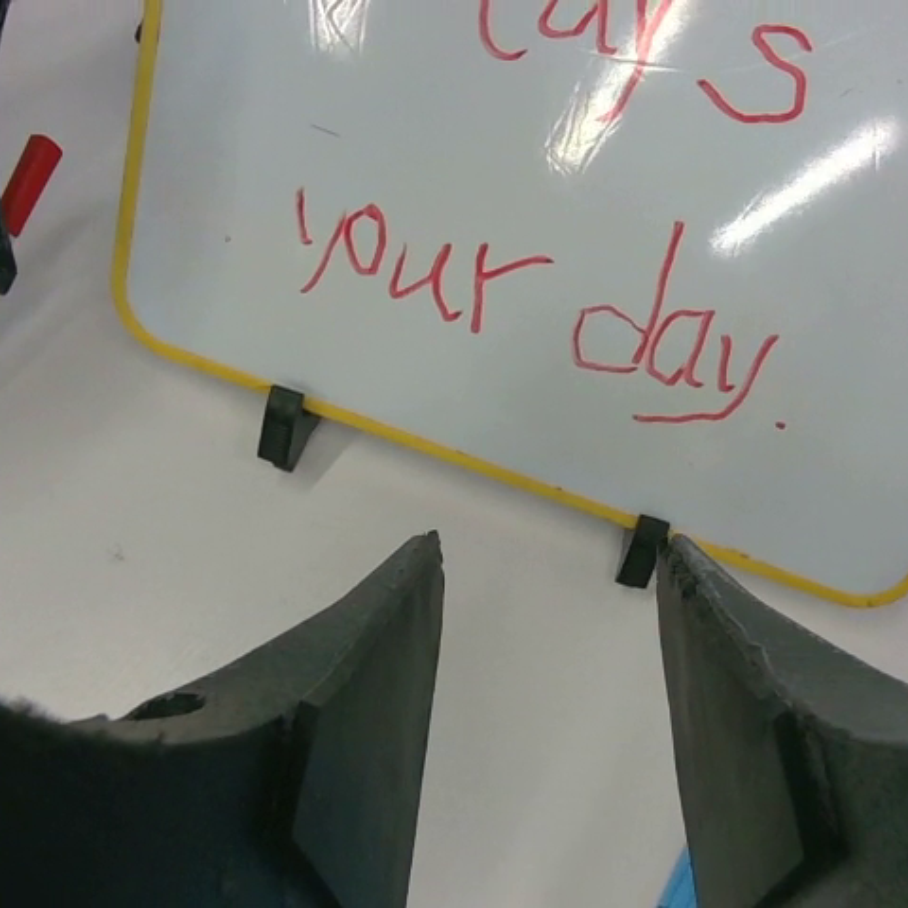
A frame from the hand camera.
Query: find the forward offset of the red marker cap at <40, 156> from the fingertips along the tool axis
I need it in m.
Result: approximately 0.219 meters
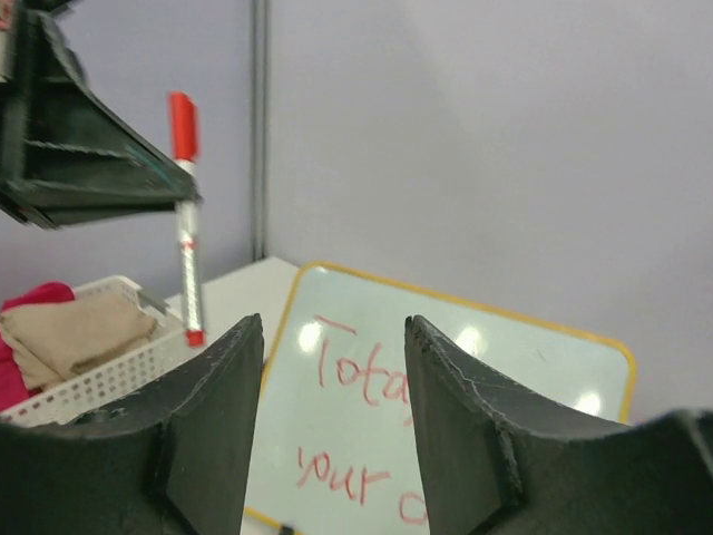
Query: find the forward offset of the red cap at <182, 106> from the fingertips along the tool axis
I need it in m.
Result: approximately 0.150 meters
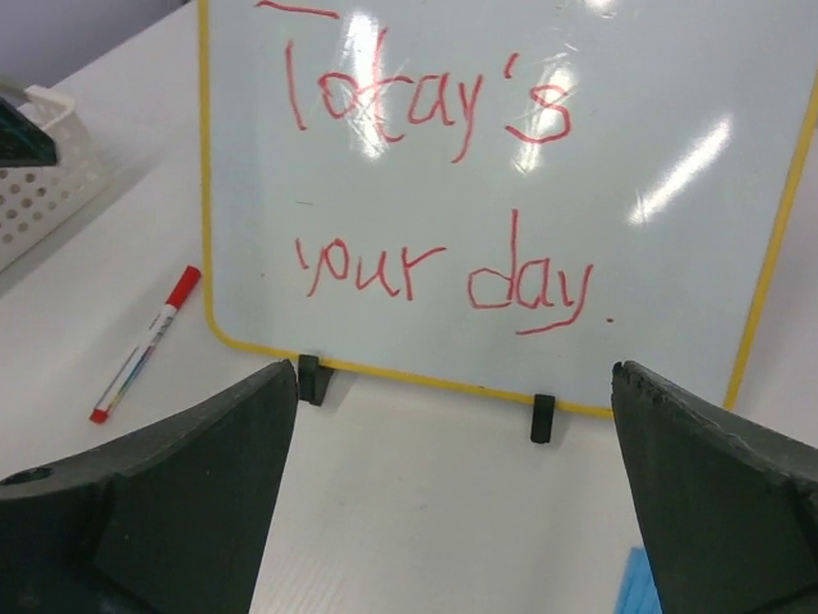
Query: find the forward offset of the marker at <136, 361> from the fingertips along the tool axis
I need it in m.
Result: approximately 0.144 meters
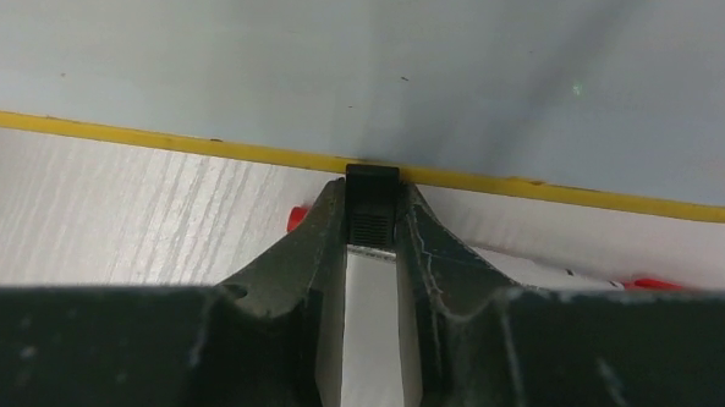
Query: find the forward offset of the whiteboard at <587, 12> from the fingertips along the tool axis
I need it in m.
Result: approximately 0.033 meters
